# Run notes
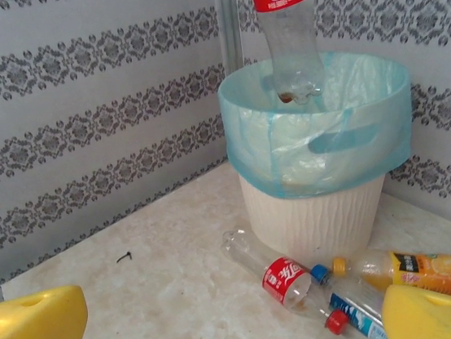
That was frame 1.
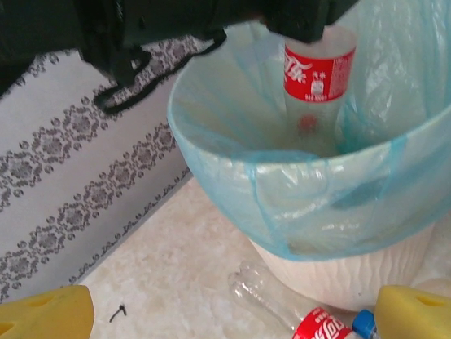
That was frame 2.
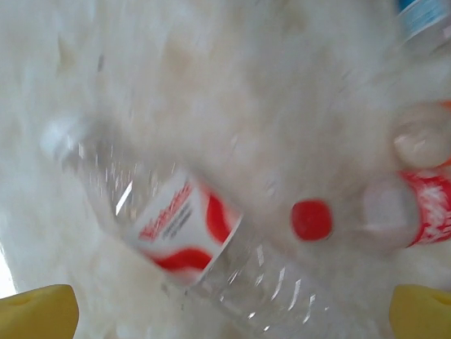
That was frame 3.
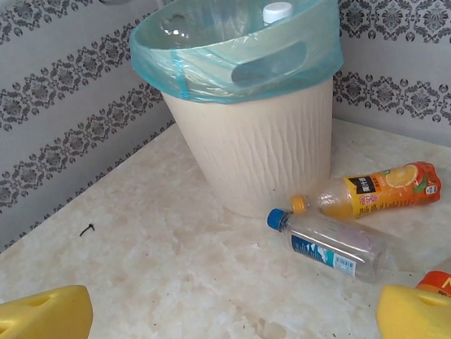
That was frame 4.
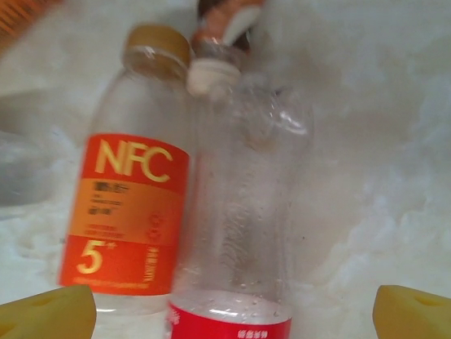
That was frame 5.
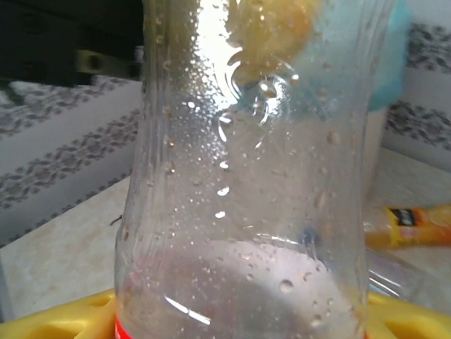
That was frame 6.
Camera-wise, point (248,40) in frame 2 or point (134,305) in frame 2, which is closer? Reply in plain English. point (248,40) in frame 2
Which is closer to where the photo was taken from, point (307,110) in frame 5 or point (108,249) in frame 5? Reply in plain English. Point (108,249) in frame 5 is the nearer one.
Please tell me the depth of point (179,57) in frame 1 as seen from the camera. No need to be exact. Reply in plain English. I'd estimate 30 in.
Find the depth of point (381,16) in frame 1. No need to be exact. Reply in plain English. The camera is 21 in from point (381,16) in frame 1.
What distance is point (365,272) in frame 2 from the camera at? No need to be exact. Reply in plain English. It's roughly 12 in from the lens.
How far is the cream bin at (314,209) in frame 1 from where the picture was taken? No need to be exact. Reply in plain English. I'd estimate 17 in.
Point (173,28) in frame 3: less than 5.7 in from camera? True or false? false
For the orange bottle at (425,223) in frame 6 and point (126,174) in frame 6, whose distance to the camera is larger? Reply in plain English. Point (126,174) in frame 6 is deeper.
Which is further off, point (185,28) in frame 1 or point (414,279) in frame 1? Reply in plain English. Point (185,28) in frame 1 is more distant.
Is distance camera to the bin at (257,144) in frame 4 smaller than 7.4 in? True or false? false
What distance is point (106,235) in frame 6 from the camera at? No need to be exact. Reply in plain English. Point (106,235) in frame 6 sits about 24 in away.
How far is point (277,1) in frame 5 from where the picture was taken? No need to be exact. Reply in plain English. That's 9 in.
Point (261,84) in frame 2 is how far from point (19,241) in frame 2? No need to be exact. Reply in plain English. About 19 in, straight-line.
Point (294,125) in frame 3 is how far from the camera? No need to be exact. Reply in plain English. About 11 in.
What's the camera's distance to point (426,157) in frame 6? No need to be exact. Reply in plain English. It's about 23 in away.
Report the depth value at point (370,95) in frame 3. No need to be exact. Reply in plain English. Its depth is about 12 in.
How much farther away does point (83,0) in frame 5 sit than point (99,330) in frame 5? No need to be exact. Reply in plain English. Point (83,0) in frame 5 is farther by 2 in.
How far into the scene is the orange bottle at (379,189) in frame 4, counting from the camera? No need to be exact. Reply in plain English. 17 in or so.
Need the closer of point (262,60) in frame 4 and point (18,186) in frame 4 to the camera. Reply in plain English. Point (262,60) in frame 4 is the nearer one.
